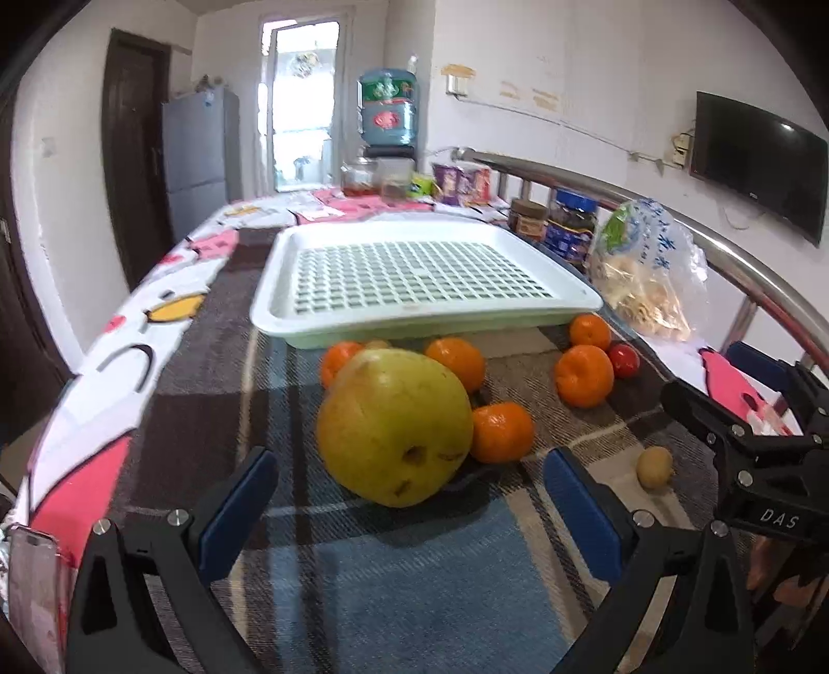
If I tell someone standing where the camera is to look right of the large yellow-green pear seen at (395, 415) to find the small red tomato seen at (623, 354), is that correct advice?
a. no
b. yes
b
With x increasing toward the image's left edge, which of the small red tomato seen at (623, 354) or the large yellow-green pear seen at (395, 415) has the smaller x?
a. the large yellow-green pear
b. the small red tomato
b
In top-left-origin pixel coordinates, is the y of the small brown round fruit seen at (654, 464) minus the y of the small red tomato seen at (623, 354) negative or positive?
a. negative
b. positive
b
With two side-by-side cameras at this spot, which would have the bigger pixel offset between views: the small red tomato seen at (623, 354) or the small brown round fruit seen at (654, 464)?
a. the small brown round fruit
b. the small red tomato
a
